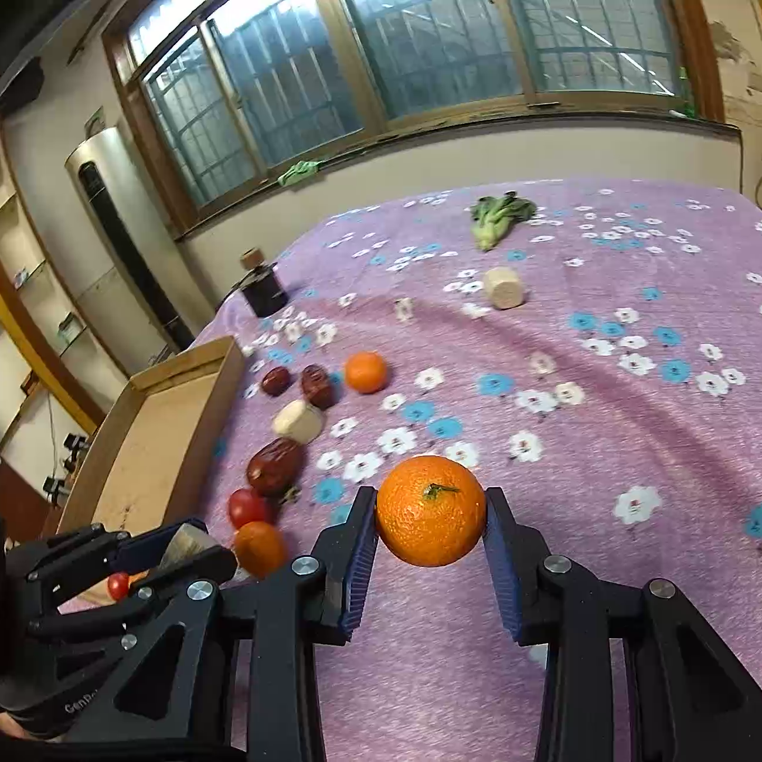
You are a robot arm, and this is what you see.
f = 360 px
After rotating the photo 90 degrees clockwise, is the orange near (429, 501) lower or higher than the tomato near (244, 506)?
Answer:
Lower
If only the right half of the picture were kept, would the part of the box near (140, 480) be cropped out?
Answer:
Yes
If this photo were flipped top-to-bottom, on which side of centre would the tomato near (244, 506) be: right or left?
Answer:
Left
